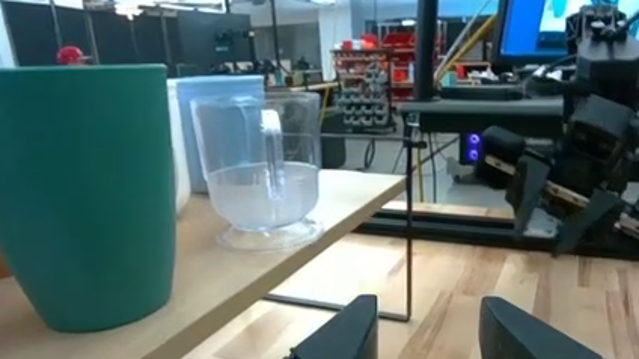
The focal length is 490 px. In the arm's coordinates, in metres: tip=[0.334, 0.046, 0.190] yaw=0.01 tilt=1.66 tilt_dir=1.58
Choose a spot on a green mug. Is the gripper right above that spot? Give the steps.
Green mug: at (65, 189)
Going straight down, the gripper lands: below the image
Gap right in the image ≈ -0.123 m
Gap up in the image ≈ 0.067 m
Image right, in the arm's axes = (cos(yaw), sin(yaw)) = (cos(0.01), sin(0.01)) = (1.000, 0.010)
Image up, in the arm's axes = (-sin(yaw), cos(yaw)) = (-0.010, 1.000)
Move = gap right × image right + gap up × image up = -0.123 × (1.000, 0.010) + 0.067 × (-0.010, 1.000) = (-0.124, 0.066) m
New position = tip + move = (0.334, 0.046) + (-0.124, 0.066) = (0.210, 0.112) m
Length of the move = √((-0.124)² + 0.066²) = 0.140 m
Lined up (within 0.02 m)? 0.140 ≥ 0.02, so no
